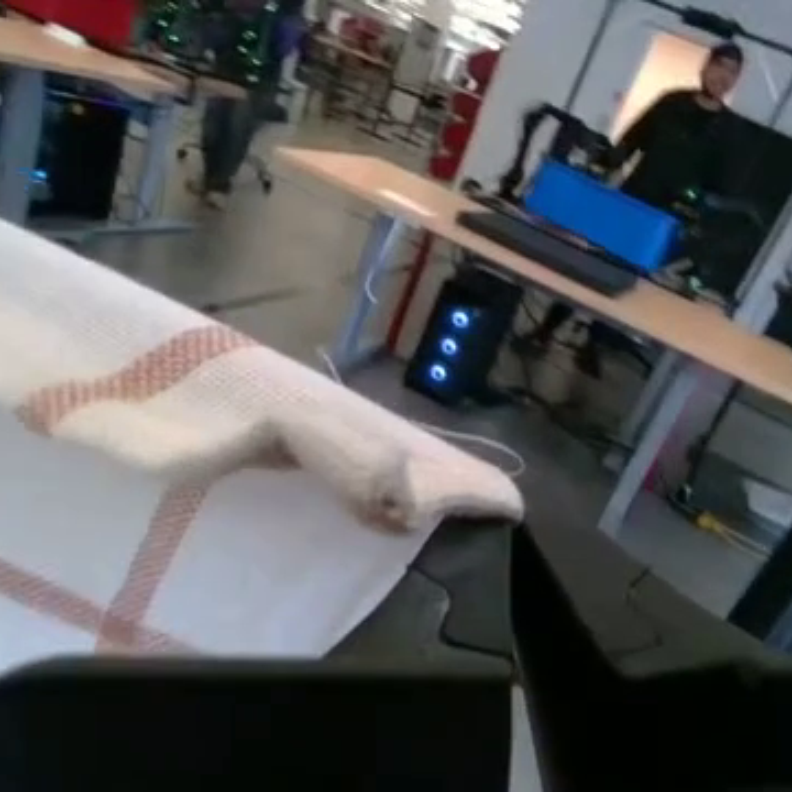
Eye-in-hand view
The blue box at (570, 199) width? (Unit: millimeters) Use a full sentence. The blue box at (570, 199) is roughly 206 millimeters across.
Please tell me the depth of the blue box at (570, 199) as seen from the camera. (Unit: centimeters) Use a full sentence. The blue box at (570, 199) is at a depth of 264.6 centimeters.
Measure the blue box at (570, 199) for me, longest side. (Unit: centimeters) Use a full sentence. The span of the blue box at (570, 199) along its longest direction is 57.3 centimeters.
